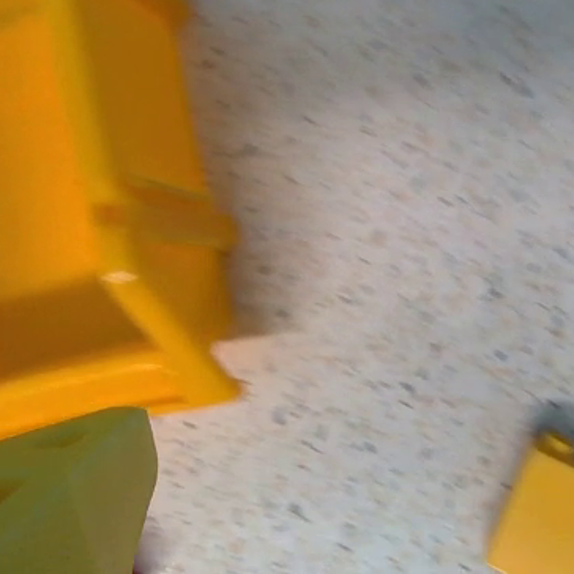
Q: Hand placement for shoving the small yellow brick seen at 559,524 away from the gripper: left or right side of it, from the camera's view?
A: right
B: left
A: B
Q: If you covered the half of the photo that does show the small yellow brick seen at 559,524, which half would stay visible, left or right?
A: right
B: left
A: B
